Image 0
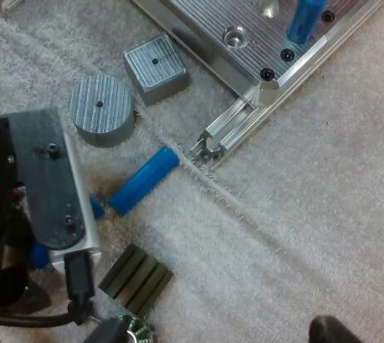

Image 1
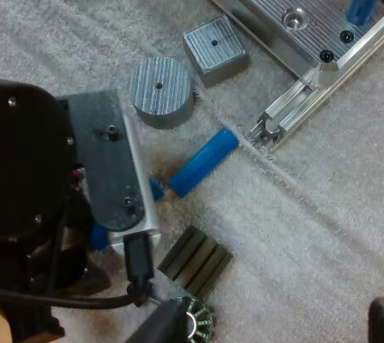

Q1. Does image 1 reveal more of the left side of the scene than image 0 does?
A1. Yes.

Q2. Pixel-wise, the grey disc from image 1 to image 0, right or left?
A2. Left.

